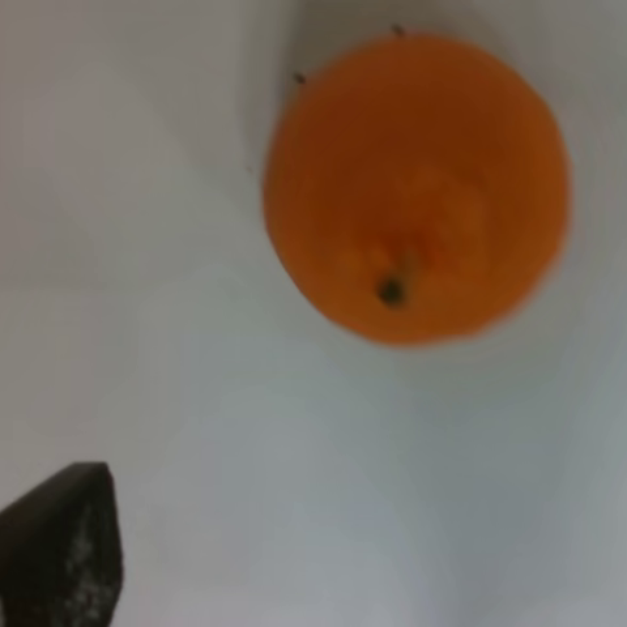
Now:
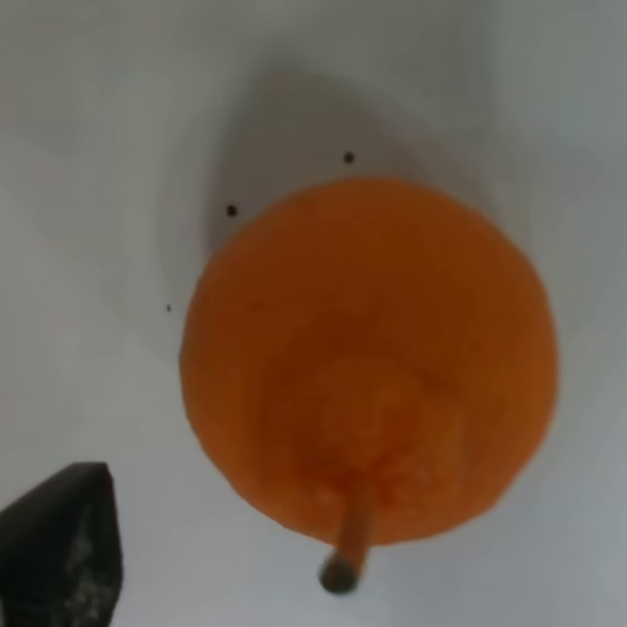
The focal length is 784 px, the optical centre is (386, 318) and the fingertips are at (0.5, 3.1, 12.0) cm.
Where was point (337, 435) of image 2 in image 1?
[389, 208]
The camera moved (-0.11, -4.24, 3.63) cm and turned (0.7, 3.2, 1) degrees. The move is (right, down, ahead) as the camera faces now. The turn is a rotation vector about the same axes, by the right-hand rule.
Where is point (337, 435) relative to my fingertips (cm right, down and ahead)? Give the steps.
In image 1: (389, 208)
Lens distortion: small
With the camera's turn undone = (389, 208) rotated by (-0.7, -3.2, -1) degrees = (343, 218)
Shift in y = 218 - 435 = -217 px
Pixels from centre = 218 - 318 = -100 px
Depth = (focal length × move down - pixels from centre × move ahead) / shift = (784 × (-4.24) - (-100) × 3.63) / (-217) = (-3324.16 - (-363)) / (-217) = -2961.16 / (-217) = 13.6 cm
Right of the camera = (x - centre x) × depth / focal length = (337 - 386) × 13.6 / 784 = -0.8 cm
Down from the camera = (y - centre y) × depth / focal length = (435 - 318) × 13.6 / 784 = 2.0 cm
Offset = (right, down, depth) - fingertips = (-0.8, 2.0, 13.6) - (0.5, 3.1, 12.0) = (-1.3, -1.1, 1.6) cm
Between the fingers? no
